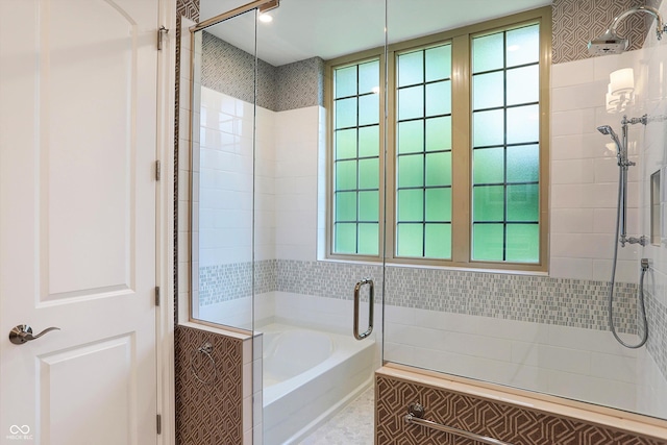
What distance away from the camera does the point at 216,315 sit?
221cm

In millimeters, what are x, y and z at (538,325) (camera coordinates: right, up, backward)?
(1208, -609, -2264)

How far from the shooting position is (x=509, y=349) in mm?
2229

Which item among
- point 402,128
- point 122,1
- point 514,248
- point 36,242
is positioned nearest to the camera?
point 36,242

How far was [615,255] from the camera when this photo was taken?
206 centimetres

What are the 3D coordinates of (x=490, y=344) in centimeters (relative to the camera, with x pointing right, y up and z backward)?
(94, -73, -229)

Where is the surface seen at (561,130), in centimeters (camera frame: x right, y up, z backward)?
(135, 55, -228)

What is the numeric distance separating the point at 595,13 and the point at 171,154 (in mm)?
2425

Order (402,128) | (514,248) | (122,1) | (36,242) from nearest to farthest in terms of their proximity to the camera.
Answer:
1. (36,242)
2. (122,1)
3. (514,248)
4. (402,128)

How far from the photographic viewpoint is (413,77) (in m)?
2.87

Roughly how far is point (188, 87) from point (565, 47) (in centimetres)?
218

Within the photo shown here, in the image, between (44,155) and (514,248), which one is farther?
(514,248)

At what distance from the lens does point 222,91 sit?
2645mm

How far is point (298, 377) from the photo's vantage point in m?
2.45

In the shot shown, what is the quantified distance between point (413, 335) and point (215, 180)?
160 centimetres

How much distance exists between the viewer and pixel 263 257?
10.3ft

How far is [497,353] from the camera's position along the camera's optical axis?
220 centimetres

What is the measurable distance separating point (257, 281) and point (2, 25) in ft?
6.99

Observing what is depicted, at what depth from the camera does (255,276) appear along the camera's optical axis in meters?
3.05

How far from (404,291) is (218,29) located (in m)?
2.01

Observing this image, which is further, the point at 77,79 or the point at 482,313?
the point at 482,313

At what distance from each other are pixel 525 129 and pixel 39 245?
2646 mm
